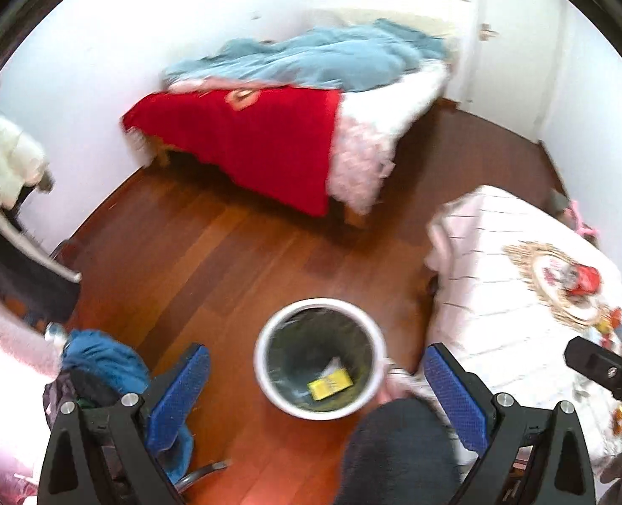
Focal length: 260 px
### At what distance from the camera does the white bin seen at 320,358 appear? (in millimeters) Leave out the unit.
665

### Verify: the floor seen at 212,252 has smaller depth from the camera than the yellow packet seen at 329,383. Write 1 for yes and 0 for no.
0

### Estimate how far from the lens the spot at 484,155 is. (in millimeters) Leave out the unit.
1414

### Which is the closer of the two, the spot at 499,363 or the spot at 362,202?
spot at 499,363

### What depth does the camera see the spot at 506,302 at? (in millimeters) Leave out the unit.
326

